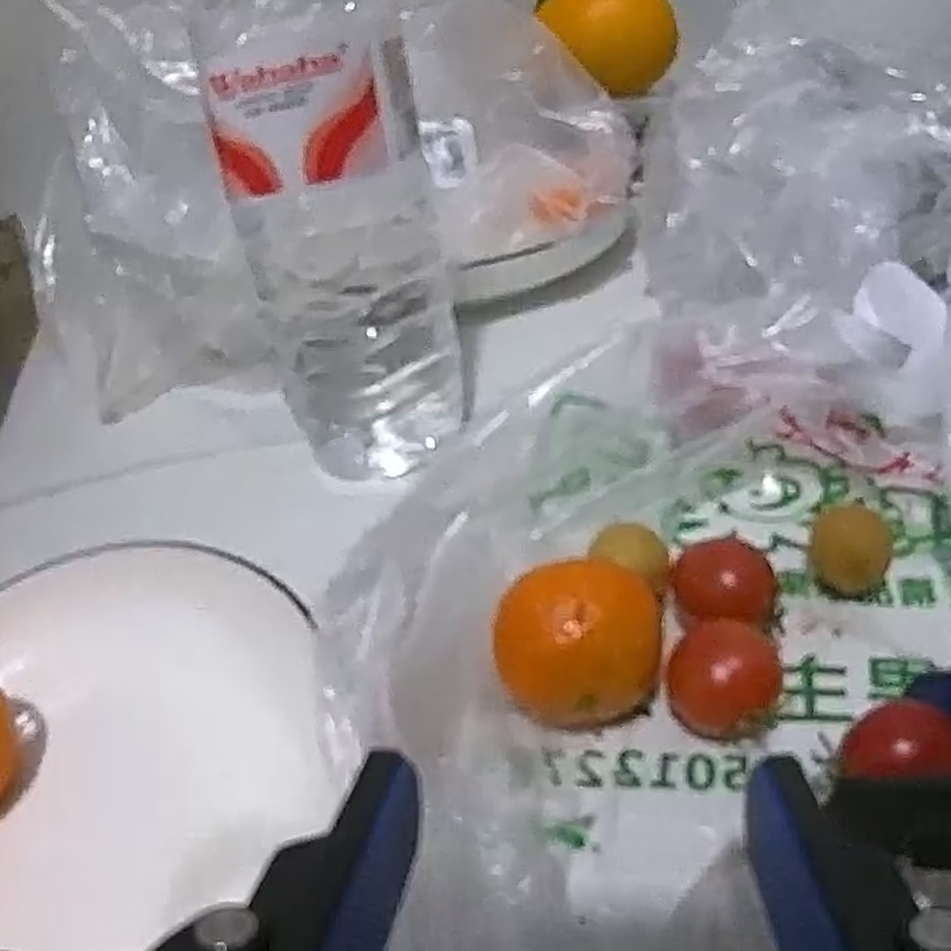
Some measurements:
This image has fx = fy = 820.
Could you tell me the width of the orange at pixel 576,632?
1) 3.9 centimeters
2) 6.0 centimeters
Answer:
1) 3.9 centimeters
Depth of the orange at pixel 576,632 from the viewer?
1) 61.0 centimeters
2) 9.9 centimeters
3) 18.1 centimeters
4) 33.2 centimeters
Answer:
3) 18.1 centimeters
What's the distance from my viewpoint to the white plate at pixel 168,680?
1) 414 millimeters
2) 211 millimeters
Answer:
2) 211 millimeters
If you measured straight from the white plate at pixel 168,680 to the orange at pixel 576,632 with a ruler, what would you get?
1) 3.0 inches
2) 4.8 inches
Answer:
2) 4.8 inches
